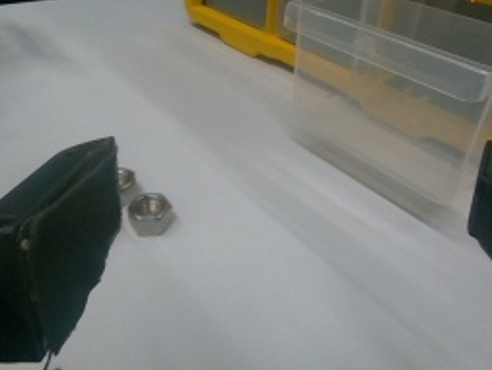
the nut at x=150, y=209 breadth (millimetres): 22
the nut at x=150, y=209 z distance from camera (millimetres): 230
